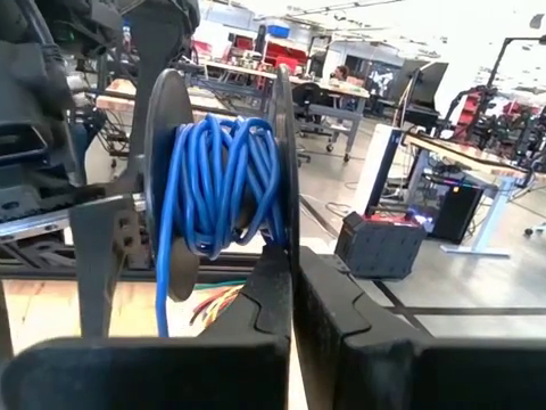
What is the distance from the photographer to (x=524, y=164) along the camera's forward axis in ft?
9.82

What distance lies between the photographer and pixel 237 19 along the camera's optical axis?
4.90 m

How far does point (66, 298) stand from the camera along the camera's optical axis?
49.8 cm

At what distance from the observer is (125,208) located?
18.0 cm

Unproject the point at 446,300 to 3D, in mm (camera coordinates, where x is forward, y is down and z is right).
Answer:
(2345, 596, 1084)

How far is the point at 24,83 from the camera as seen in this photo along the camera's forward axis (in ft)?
0.46

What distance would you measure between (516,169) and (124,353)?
3.36 meters

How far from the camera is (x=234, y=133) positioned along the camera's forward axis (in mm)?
112

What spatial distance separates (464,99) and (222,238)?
3.91 m

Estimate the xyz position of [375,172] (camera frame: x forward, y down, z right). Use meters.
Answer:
(2.478, -0.218, 0.682)

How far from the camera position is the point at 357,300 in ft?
0.24

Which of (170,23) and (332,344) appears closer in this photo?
(332,344)

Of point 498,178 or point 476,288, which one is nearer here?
point 476,288

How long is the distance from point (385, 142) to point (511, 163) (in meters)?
1.31

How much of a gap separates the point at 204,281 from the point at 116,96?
5.656ft

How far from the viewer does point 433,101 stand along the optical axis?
356.2cm

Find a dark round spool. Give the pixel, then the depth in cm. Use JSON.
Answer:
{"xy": [286, 154], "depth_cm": 10.4}

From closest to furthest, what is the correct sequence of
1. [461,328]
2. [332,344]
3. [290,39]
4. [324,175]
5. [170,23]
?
[332,344], [170,23], [461,328], [324,175], [290,39]
